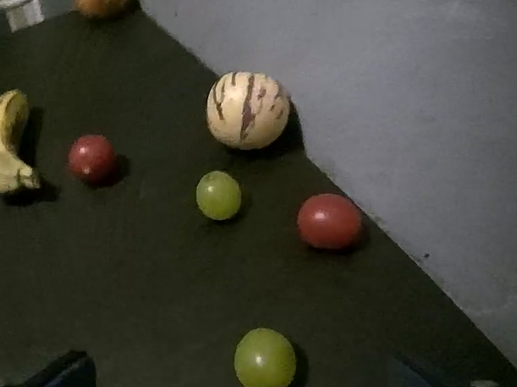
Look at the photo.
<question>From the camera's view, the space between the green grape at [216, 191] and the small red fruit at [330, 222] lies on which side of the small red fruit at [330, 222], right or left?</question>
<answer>Left</answer>
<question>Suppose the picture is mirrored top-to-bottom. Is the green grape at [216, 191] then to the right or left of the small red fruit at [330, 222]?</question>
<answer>Left</answer>
